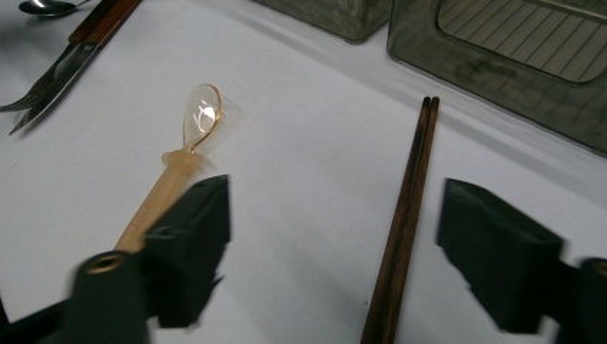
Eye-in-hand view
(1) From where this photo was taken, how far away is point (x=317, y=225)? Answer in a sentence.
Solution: I'd say 159 millimeters.
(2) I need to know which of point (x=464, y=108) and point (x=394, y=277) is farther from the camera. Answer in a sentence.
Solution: Point (x=464, y=108) is deeper.
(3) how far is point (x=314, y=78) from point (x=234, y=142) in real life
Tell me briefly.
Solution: Straight line: 75 millimeters.
